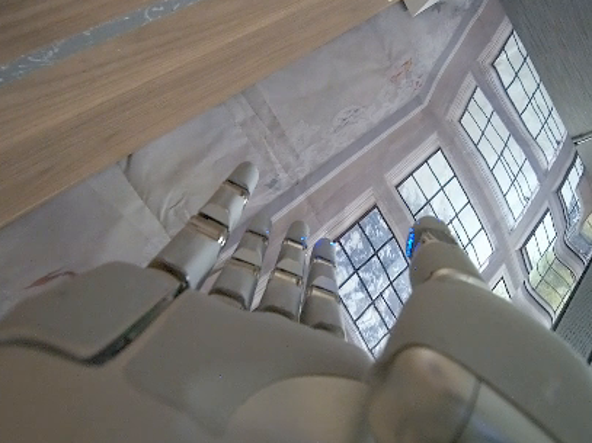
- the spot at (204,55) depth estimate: 38.9 cm
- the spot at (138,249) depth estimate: 46.7 cm
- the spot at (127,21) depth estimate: 26.1 cm
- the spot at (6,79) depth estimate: 23.2 cm
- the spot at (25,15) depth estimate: 20.2 cm
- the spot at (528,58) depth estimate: 95.8 cm
